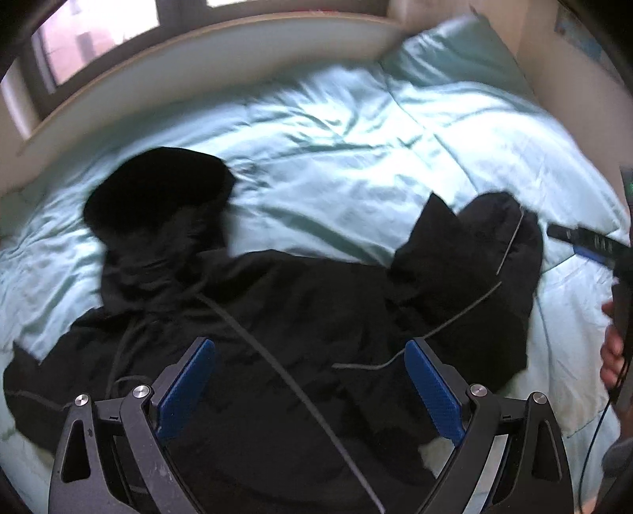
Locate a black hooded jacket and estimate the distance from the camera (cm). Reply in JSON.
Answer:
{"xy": [277, 316], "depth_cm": 27.6}

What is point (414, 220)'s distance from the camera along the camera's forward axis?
0.338m

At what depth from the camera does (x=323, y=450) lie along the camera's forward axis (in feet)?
0.675

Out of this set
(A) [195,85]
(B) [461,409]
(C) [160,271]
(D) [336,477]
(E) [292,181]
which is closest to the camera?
(B) [461,409]

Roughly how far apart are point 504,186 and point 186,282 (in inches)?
19.87

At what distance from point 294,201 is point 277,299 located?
16.5 cm

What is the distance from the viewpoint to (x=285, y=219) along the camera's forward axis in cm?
36.1

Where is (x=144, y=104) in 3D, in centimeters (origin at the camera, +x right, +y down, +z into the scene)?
(-46.4, -45.7, 45.0)

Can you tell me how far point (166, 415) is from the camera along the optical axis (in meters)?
0.061

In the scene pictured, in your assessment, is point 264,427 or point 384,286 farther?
point 384,286

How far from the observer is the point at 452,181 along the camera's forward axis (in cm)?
34.0

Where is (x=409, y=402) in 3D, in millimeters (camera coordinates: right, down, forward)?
(98, 133, 204)

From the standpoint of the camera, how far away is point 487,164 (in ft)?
1.002

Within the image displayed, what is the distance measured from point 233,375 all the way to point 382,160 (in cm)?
40.3

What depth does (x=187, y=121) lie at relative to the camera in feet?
1.519

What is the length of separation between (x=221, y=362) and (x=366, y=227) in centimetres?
26.3

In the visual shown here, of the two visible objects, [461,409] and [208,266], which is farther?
[208,266]

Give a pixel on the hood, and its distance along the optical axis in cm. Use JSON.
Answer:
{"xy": [158, 190], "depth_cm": 31.7}

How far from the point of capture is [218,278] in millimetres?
297

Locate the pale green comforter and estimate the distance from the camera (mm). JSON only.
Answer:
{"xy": [336, 150], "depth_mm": 404}
